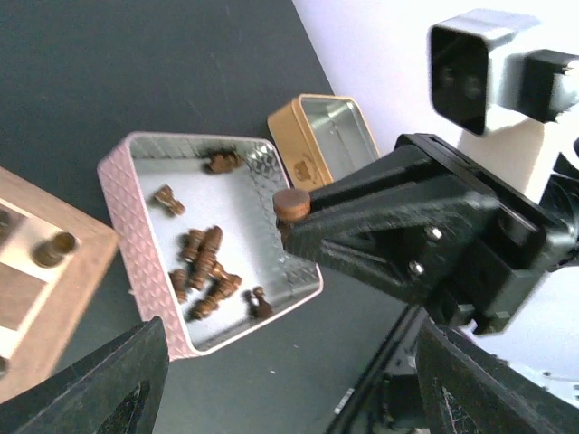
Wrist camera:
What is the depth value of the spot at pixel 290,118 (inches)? 17.9 inches
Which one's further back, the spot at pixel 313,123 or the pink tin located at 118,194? the spot at pixel 313,123
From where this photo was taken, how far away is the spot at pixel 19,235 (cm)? 20.8 centimeters
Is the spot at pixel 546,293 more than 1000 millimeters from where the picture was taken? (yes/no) no
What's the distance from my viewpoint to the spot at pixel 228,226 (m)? 0.364 meters
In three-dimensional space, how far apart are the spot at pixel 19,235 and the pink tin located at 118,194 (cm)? 7.2 centimeters
